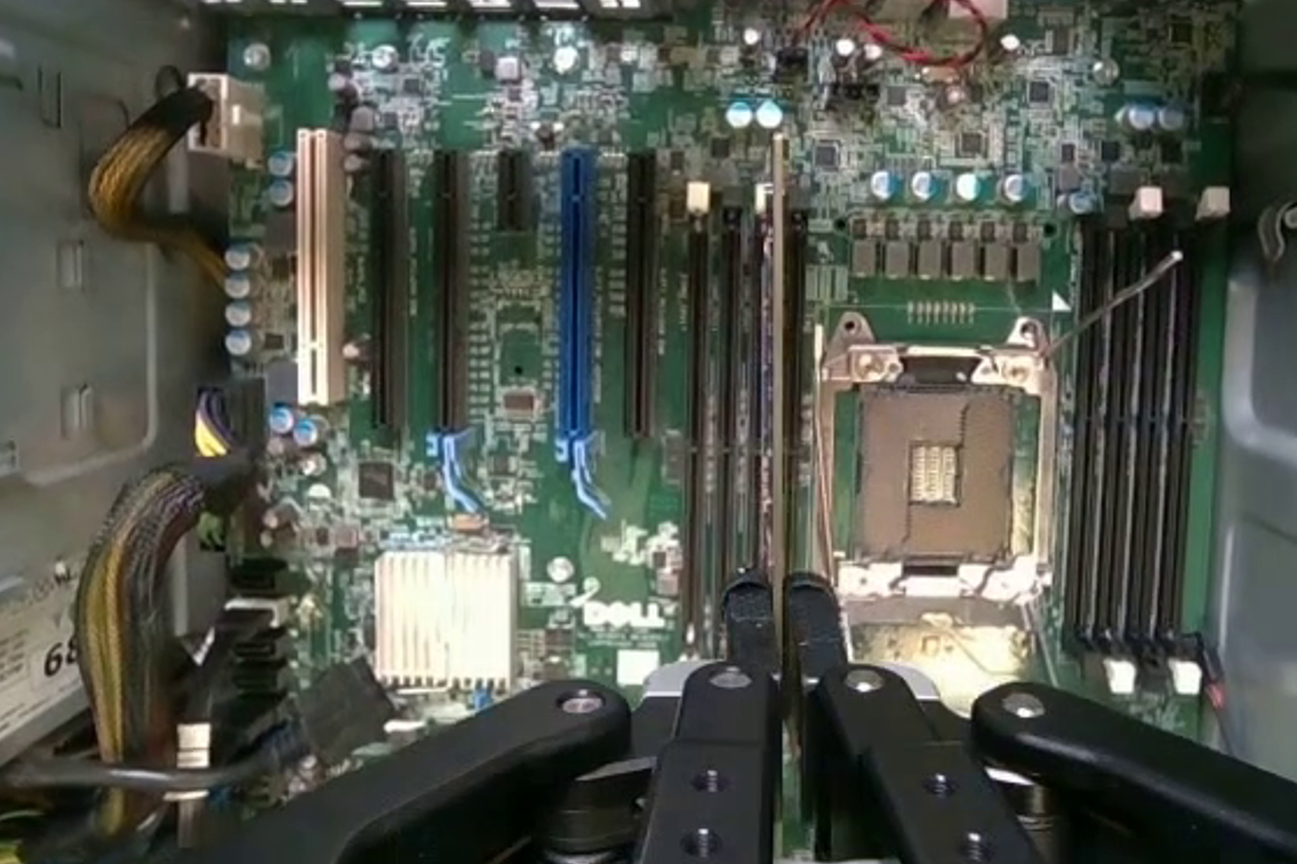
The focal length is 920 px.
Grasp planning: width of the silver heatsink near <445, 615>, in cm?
4.7 centimetres.
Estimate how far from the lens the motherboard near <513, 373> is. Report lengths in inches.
11.8 inches.
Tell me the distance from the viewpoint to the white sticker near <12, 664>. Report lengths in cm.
22.5 centimetres.
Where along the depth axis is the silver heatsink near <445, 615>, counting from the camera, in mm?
296 millimetres.
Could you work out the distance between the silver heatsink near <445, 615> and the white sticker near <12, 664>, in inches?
4.5 inches.
